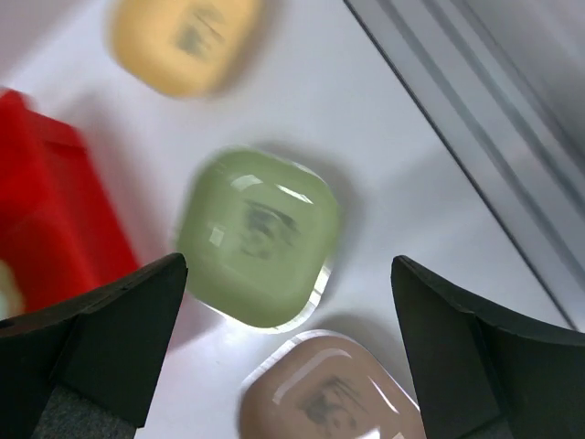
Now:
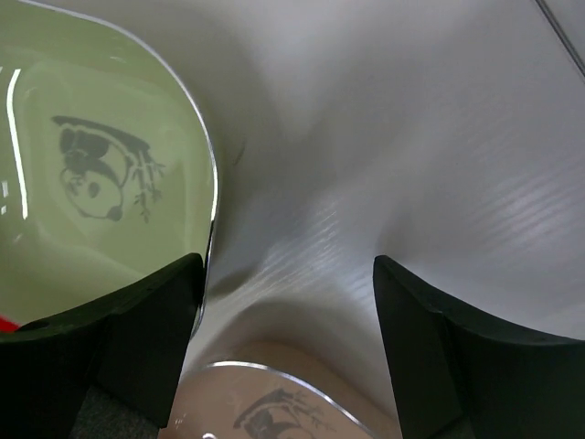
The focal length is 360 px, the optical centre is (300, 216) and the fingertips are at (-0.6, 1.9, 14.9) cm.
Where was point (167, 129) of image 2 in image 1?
[308, 216]
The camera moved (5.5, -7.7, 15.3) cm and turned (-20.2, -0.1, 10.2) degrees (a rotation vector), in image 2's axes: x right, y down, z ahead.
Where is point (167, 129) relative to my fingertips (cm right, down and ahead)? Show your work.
Match in image 1: (308, 216)
Lens distortion: small
Without the rotation = (308, 216) rotated by (20.2, 0.1, -10.2) degrees = (297, 83)
Shift in x = 297 - 167 = 130 px
Pixels from centre = 297 - 300 = -3 px
Depth = (focal length * move right - pixels from centre * move ahead) / shift = (360 * 5.5 - (-3) * 15.3) / 130 = (1980 - (-45.9)) / 130 = 2025.9 / 130 = 15.6 cm
Right of the camera = (x - centre x) * depth / focal length = (167 - 300) * 15.6 / 360 = -5.8 cm
Down from the camera = (y - centre y) * depth / focal length = (129 - 216) * 15.6 / 360 = -3.8 cm
From the fingertips = (right, down, depth) - fingertips = (-5.8, -3.8, 15.6) - (-0.6, 1.9, 14.9) = (-5.2, -5.7, 0.7) cm
Would closing now pinch that exact spot? no
